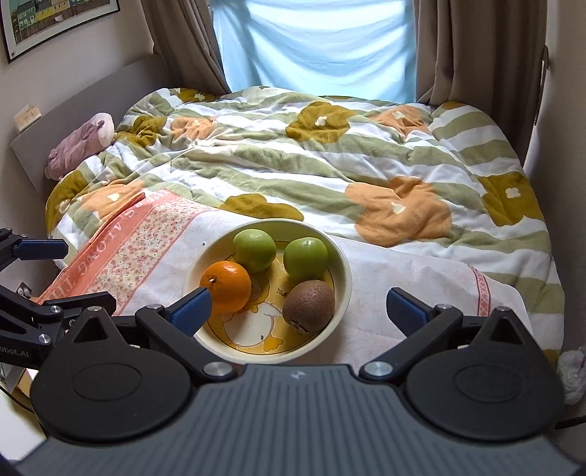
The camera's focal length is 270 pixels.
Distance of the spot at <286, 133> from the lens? approx. 970 millimetres
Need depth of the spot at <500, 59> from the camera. approx. 732 millimetres
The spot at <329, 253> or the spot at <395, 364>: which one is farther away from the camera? the spot at <329, 253>
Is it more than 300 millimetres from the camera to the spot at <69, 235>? yes
